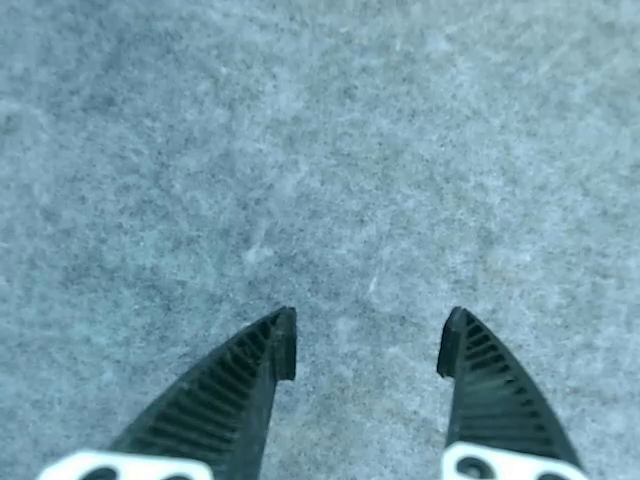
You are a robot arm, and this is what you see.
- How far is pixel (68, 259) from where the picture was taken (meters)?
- around 0.138 meters
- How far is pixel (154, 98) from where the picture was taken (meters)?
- around 0.141 meters
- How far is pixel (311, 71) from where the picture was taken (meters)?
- around 0.141 meters
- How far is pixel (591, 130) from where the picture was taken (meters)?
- around 0.139 meters
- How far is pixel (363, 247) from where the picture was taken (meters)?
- around 0.137 meters
